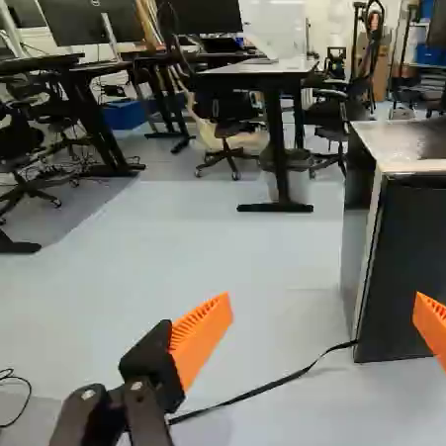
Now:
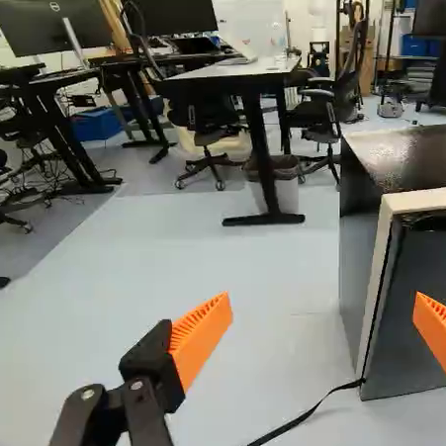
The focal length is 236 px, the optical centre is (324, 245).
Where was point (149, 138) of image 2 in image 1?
[171, 130]
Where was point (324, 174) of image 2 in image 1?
[334, 171]
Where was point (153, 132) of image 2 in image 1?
[176, 124]
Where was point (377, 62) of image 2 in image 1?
[391, 69]
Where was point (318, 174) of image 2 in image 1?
[328, 170]
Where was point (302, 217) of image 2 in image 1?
[310, 207]
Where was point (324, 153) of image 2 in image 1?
[335, 151]
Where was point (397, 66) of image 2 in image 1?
[410, 74]
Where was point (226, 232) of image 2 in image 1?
[240, 218]
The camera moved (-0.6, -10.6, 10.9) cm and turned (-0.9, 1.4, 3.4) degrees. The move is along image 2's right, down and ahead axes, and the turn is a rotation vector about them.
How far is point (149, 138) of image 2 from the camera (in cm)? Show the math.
In image 1: (171, 130)
Lens distortion: small
With the camera's turn undone = (171, 130) rotated by (0.9, -1.4, -3.4) degrees = (155, 133)
Parallax in x = 155 - 149 = 6 px, too small to triangulate
Depth ≈ 306.0 cm
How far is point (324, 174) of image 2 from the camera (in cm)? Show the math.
In image 1: (334, 171)
Lens distortion: small
With the camera's turn undone = (334, 171) rotated by (0.9, -1.4, -3.4) degrees = (324, 167)
Parallax in y = 167 - 174 = -7 px, too small to triangulate
Depth ≈ 219.5 cm
